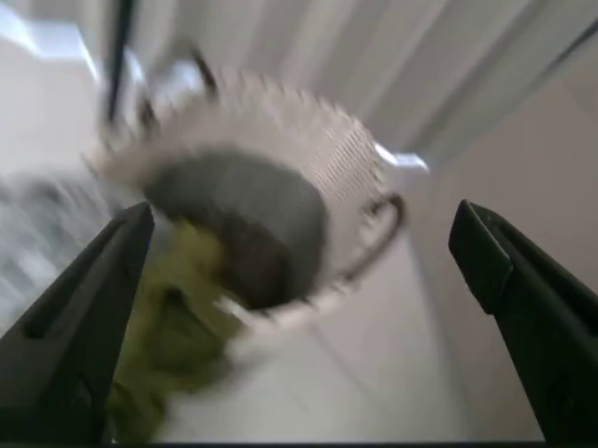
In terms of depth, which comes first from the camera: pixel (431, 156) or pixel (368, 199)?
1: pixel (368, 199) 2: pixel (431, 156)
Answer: 1
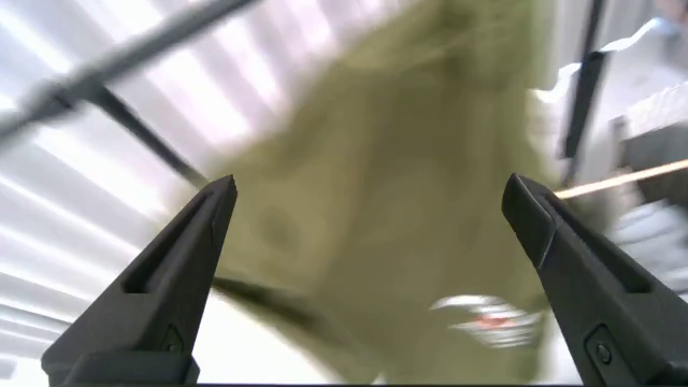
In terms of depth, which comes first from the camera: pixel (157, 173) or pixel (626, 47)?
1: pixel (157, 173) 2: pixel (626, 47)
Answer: 1
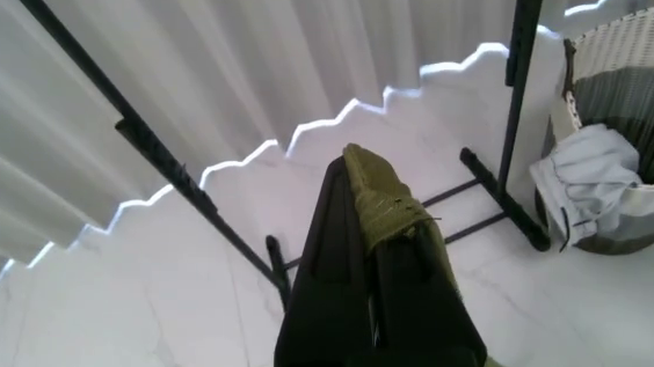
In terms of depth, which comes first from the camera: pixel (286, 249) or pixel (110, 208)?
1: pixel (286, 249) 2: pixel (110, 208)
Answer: 1
